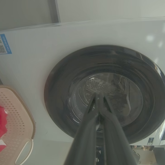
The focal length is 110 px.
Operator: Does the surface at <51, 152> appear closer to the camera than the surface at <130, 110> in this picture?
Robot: no
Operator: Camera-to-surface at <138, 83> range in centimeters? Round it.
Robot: 38 cm
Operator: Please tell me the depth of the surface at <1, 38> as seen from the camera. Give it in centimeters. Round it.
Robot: 45 cm
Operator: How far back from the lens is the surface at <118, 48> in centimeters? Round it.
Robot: 34 cm
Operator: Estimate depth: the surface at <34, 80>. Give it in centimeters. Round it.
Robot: 51 cm
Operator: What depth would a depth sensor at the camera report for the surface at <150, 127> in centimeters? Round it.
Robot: 42 cm
